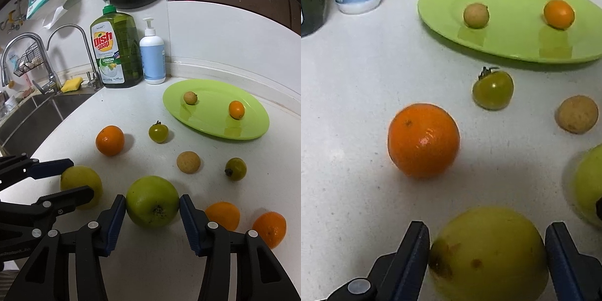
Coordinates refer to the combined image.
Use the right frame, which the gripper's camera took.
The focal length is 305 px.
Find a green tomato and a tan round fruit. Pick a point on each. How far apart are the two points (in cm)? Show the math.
Green tomato: at (493, 89), depth ≈ 20.3 cm
Tan round fruit: at (577, 114), depth ≈ 19.9 cm
Difference in the image plane ≈ 5.9 cm
Depth difference = 20.3 - 19.9 = 0.4 cm
Straight-line distance = √(difference in the image plane² + depth difference²) = √(5.9² + 0.4²) = 5.9 cm
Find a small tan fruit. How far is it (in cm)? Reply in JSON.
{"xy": [476, 15], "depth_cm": 27.1}
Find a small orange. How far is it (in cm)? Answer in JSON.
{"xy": [559, 13], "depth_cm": 29.0}
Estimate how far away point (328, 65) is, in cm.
24.3
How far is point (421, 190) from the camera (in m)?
0.172
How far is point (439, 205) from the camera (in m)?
0.168
